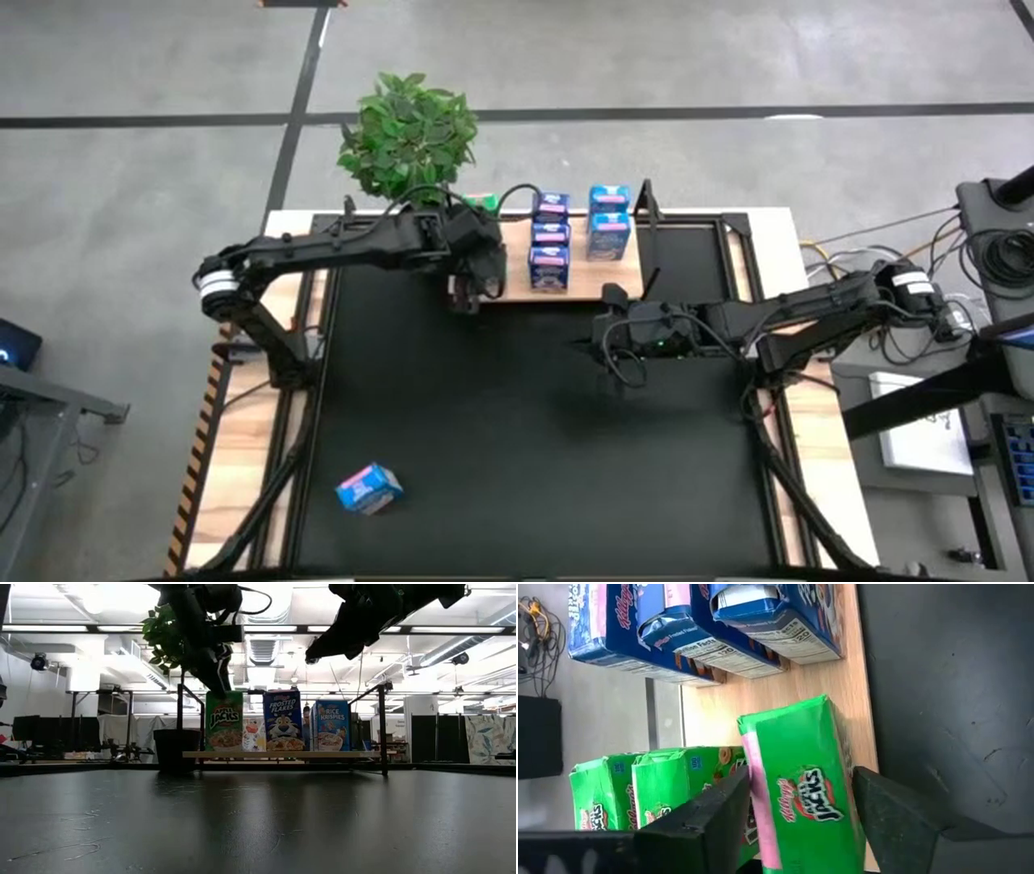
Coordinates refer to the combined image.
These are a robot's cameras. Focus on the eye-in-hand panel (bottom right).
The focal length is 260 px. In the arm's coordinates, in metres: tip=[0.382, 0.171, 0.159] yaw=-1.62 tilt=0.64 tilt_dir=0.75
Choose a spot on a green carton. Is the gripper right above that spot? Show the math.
Green carton: pixel (800, 786)
Where the gripper would land: (802, 776)
Gap right in the picture ≈ 0.004 m
Gap up in the picture ≈ -0.003 m
Picture right, in the arm's axes = (cos(yaw), sin(yaw)) = (cos(-1.62), sin(-1.62)) = (-0.049, -0.999)
Picture up, in the arm's axes = (-sin(yaw), cos(yaw)) = (0.999, -0.049)
Move = gap right × picture right + gap up × picture up = 0.004 × (-0.049, -0.999) + (-0.003) × (0.999, -0.049) = (-0.003, -0.004) m
Target = tip + move = (0.382, 0.171) + (-0.003, -0.004) = (0.379, 0.167) m
Length of the move = √((-0.003)² + (-0.004)²) = 0.005 m
Lined up (within 0.02 m)? 0.005 < 0.02, so yes
